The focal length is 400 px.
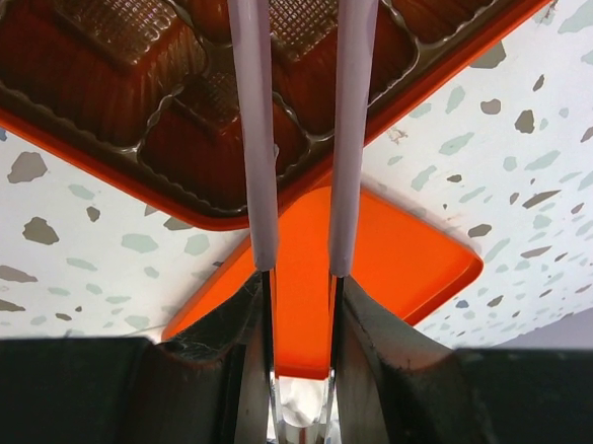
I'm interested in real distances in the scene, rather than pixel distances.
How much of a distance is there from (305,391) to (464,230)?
0.21 metres

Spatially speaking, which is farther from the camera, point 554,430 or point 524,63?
point 524,63

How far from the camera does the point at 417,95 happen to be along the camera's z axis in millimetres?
120

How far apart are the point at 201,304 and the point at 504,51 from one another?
22.0 cm

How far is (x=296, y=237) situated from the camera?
237mm

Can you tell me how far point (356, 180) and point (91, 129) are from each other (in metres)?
0.08

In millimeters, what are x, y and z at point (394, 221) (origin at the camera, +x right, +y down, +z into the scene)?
(62, 0, 251)

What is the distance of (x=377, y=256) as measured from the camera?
0.28 meters

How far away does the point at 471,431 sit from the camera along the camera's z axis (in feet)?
0.10

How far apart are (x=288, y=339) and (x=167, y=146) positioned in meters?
0.23

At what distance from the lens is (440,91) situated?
18.9cm

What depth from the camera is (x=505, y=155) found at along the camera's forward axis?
9.13 inches

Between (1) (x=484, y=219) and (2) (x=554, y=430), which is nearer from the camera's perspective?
(2) (x=554, y=430)

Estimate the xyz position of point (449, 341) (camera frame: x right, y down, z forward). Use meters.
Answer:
(0.165, 0.129, 0.425)

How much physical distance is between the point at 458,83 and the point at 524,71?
35mm

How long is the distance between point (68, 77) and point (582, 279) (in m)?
0.45

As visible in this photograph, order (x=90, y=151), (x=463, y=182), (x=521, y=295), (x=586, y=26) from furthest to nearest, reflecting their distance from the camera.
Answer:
(x=521, y=295), (x=463, y=182), (x=586, y=26), (x=90, y=151)

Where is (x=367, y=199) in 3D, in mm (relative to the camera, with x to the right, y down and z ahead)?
(41, -13, 229)

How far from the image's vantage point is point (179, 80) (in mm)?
119

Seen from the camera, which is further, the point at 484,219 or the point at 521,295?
the point at 521,295

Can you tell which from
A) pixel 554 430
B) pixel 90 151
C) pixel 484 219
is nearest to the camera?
pixel 554 430

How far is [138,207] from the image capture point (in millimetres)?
202

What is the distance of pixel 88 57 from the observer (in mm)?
134
